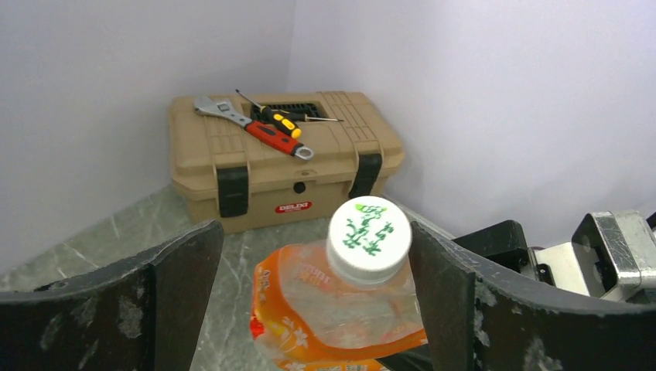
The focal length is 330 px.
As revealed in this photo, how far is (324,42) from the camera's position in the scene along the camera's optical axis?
0.803 metres

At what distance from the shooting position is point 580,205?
641 mm

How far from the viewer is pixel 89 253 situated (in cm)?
61.7

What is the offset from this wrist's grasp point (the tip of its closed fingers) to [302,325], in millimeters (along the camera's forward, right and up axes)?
(5, -5, -47)

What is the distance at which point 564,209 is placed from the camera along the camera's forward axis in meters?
0.662

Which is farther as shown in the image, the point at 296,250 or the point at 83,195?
the point at 83,195

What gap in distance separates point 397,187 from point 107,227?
2.201 ft

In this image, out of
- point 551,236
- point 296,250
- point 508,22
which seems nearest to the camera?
point 296,250

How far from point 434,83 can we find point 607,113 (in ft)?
0.976

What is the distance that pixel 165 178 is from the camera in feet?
2.478

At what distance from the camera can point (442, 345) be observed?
0.338ft

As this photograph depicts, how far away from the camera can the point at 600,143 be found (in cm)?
57.1

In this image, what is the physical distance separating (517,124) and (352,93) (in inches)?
13.84

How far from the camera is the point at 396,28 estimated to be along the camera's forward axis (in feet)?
2.240

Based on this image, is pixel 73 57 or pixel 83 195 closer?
pixel 73 57

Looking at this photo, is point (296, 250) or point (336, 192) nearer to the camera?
point (296, 250)

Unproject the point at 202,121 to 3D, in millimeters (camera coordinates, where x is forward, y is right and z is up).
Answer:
(603, -226, 119)

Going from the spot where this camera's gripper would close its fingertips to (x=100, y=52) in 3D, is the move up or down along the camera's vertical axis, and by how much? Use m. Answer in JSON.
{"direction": "up", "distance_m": 0.230}

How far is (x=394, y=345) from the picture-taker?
0.500 feet

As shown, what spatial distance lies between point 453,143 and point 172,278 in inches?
28.40

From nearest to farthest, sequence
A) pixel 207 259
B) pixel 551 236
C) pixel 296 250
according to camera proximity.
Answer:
pixel 207 259 < pixel 296 250 < pixel 551 236

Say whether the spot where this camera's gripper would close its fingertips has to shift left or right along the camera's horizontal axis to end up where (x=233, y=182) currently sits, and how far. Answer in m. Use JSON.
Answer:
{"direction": "left", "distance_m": 0.150}

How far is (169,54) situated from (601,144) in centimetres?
78.6

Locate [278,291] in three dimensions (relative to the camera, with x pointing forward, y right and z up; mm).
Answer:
(159, -23, -49)

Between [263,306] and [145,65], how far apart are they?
1.911ft

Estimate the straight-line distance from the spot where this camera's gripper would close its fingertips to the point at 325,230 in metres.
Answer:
0.609

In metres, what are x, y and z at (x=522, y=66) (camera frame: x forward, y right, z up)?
(0.584, 0.345, 0.215)
